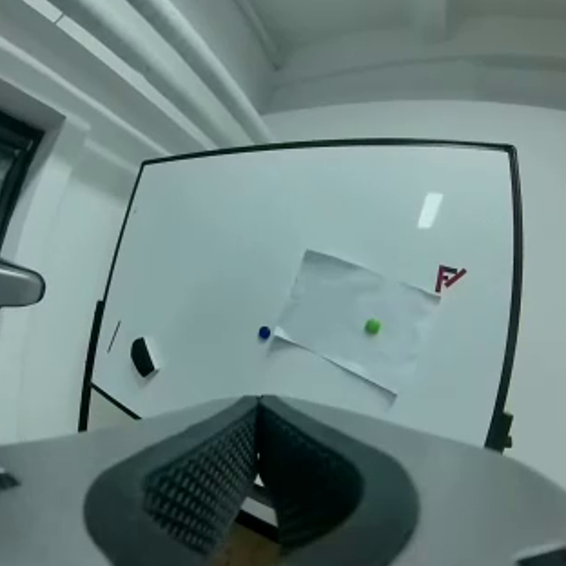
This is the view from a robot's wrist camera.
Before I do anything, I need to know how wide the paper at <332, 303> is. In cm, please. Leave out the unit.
21.4

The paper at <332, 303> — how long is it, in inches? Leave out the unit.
11.8

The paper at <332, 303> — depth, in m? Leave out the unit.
0.587

